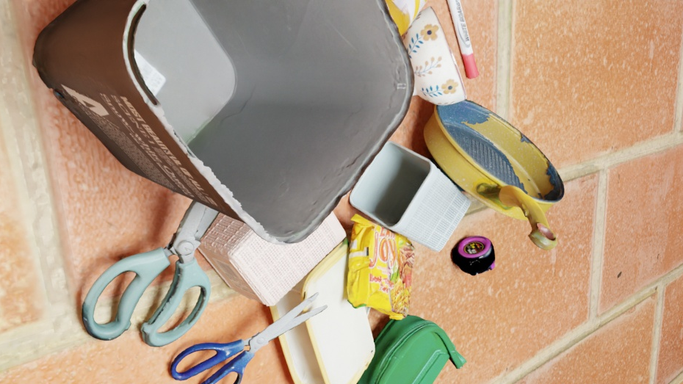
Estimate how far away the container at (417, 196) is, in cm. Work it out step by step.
Opposite edges: (366, 168), (456, 226)
Actual span across the line of sight ≈ 13.0 cm
Apparent span = √((456 - 366)² + (226 - 168)²) = 107 px
Focal length ≈ 670 px
Distance from the camera = focal length · actual span / apparent span = 670 · 13.0 / 107 = 81.4 cm
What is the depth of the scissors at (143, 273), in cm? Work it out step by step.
Opposite edges: (82, 318), (218, 211)
Actual span across the line of sight ≈ 15.3 cm
Apparent span = √((218 - 82)² + (318 - 211)²) = 173 px
Distance from the camera = focal length · actual span / apparent span = 670 · 15.3 / 173 = 59.3 cm
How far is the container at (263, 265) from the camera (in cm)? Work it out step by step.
Opposite edges: (202, 238), (345, 237)
Actual span across the line of sight ≈ 14.4 cm
Apparent span = √((345 - 202)² + (238 - 237)²) = 143 px
Distance from the camera = focal length · actual span / apparent span = 670 · 14.4 / 143 = 67.5 cm
